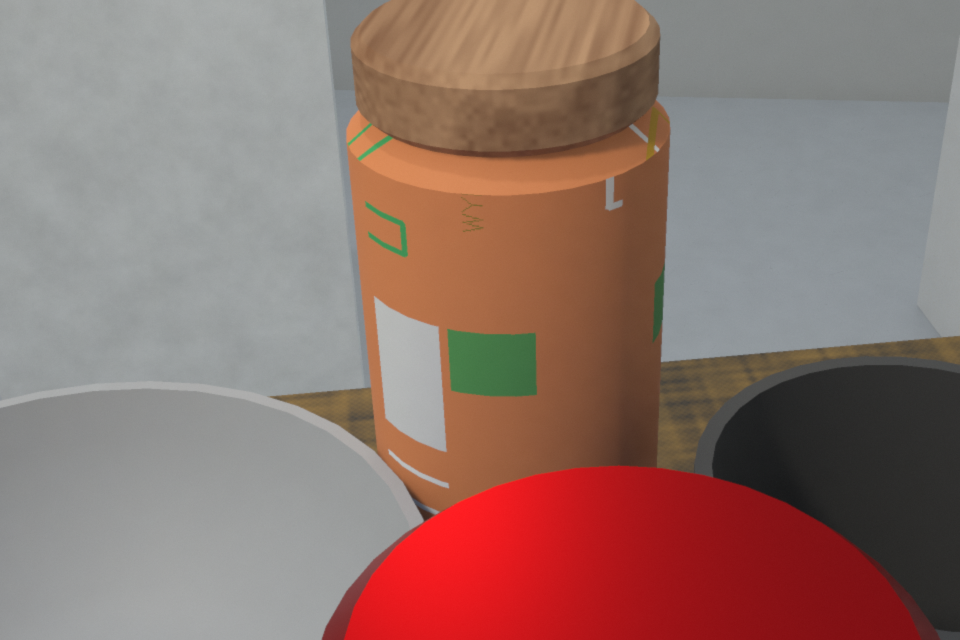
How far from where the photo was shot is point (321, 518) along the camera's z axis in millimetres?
288

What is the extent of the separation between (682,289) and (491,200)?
6.720 feet

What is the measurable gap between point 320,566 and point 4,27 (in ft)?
3.831

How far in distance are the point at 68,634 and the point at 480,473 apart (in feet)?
0.368

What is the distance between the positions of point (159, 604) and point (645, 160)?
0.514ft

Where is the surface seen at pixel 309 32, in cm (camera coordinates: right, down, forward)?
(-17.6, -29.6, 134.3)

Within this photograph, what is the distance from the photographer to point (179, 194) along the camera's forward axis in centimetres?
142.2

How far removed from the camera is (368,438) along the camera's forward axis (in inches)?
14.62

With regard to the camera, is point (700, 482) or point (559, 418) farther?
point (559, 418)

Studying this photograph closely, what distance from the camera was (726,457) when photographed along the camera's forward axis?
24.1cm

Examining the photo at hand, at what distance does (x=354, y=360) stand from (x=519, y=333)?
133.1 cm

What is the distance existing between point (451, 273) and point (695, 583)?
9.0cm

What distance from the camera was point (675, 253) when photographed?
7.709 feet

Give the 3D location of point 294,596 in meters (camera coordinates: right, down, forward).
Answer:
(-0.041, 0.062, 0.290)

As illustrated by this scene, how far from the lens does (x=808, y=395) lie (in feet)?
0.822

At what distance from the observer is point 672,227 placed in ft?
7.990

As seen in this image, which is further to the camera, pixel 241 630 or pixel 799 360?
pixel 799 360

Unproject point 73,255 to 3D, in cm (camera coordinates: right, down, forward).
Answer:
(-45.2, -7.2, 144.8)

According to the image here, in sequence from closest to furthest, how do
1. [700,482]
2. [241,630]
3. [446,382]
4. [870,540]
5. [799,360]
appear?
[700,482]
[446,382]
[870,540]
[241,630]
[799,360]

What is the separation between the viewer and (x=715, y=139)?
9.079ft

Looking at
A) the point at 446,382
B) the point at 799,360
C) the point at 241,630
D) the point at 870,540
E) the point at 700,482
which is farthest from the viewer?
the point at 799,360

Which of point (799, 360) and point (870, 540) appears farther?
point (799, 360)

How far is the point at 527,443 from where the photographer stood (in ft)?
0.815
